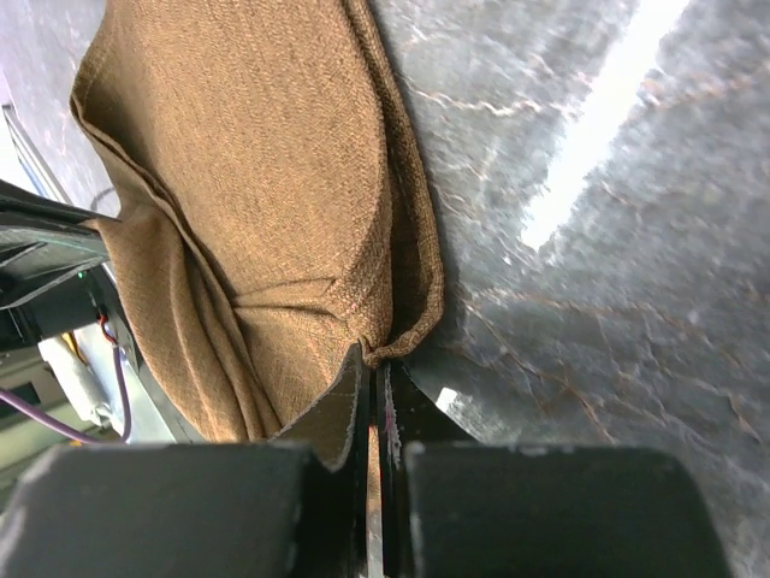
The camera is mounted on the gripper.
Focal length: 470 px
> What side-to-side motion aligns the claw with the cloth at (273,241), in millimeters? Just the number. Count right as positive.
-39
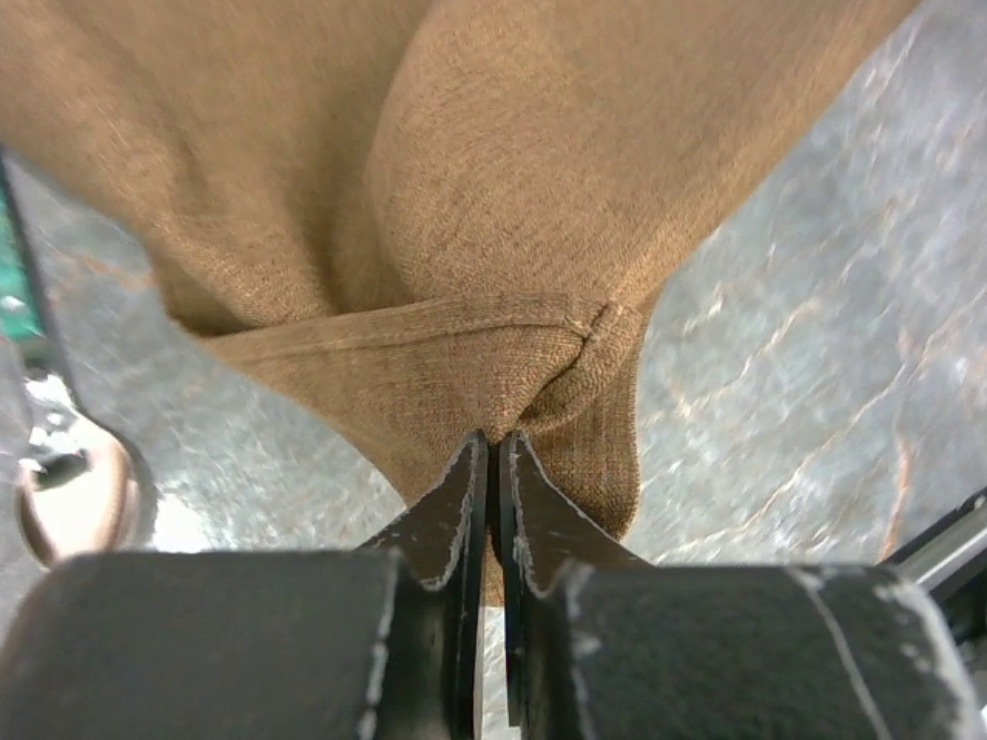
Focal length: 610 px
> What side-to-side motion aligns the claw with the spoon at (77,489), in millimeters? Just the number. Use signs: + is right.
-152
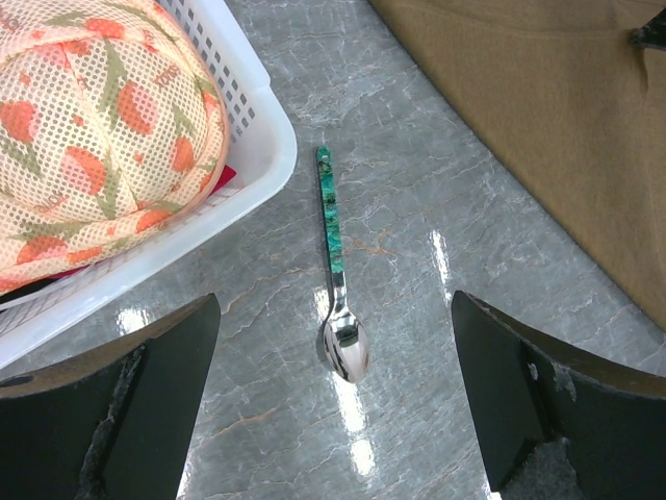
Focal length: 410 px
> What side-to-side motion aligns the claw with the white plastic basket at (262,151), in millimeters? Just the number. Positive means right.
-50
